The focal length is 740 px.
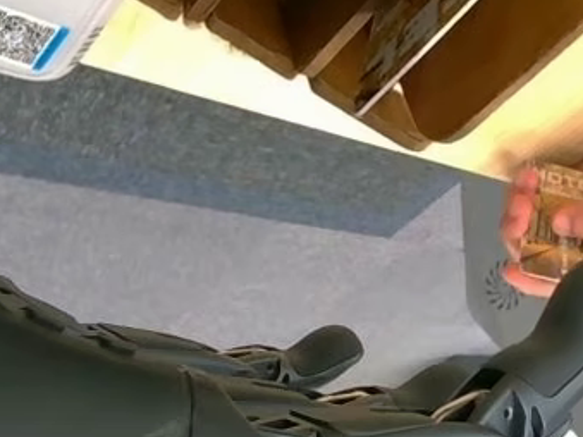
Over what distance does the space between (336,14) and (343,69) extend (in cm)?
1.3

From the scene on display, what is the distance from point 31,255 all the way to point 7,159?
429 mm

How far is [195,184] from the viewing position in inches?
71.57

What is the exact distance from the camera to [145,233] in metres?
1.982

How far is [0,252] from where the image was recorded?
196.9 centimetres

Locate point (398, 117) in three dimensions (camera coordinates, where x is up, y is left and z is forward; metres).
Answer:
(0.021, -0.022, 0.151)

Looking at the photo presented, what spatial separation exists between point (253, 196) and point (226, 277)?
45.7 cm

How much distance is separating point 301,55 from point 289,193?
1770mm

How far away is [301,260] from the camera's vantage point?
2.274 metres

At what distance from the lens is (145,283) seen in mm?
2231

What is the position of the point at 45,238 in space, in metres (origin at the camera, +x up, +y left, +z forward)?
(-0.041, 0.574, 1.936)

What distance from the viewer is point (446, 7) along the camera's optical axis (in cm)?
9.8

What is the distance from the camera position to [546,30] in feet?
0.410

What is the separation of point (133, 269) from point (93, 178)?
0.475m

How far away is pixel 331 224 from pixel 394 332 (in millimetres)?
1028

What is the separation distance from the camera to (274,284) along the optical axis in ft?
7.850

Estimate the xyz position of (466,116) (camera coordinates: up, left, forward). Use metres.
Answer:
(0.020, -0.034, 0.139)

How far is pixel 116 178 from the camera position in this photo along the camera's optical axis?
5.727 ft
